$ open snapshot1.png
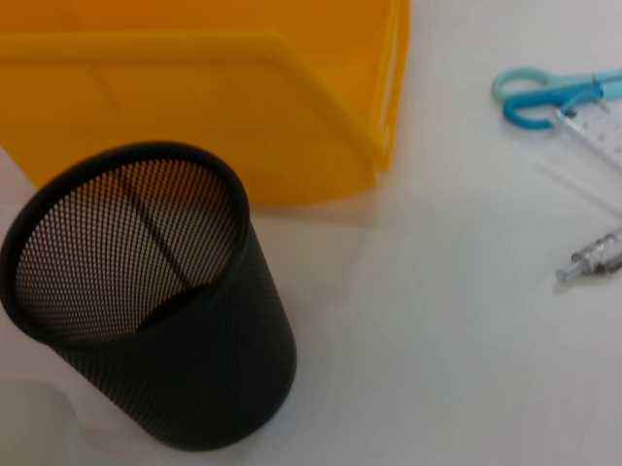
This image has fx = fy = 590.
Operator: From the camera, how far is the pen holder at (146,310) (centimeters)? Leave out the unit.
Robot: 26.5
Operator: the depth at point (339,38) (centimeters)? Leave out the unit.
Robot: 34.2
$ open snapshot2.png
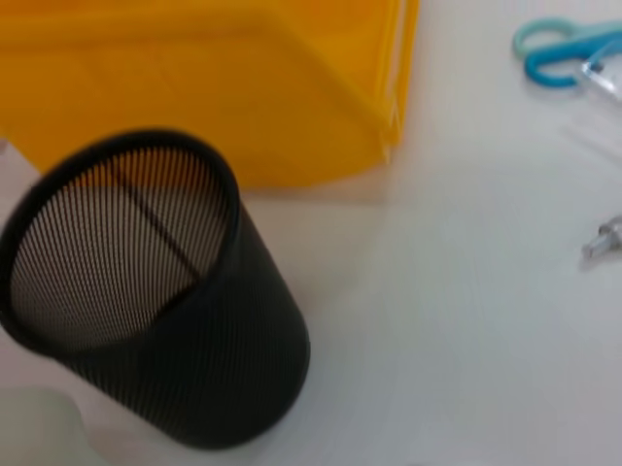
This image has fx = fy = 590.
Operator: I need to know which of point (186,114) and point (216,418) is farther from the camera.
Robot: point (186,114)
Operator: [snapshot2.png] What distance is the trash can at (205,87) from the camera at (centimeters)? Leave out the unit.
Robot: 24.3
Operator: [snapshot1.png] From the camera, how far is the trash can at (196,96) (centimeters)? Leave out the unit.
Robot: 24.6
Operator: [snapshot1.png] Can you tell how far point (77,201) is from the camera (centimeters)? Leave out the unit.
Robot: 21.9
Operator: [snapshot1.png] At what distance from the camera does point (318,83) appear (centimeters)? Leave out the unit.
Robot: 22.6
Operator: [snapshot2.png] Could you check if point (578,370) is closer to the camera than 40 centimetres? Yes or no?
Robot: yes
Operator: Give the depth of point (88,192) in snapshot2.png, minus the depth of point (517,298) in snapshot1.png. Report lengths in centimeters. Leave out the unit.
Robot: -5.3
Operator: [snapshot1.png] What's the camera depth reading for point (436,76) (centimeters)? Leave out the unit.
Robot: 36.0
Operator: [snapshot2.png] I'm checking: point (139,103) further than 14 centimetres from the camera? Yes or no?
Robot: yes
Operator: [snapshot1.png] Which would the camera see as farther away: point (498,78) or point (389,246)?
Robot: point (498,78)
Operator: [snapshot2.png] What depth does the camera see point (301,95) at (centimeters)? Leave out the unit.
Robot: 23.9
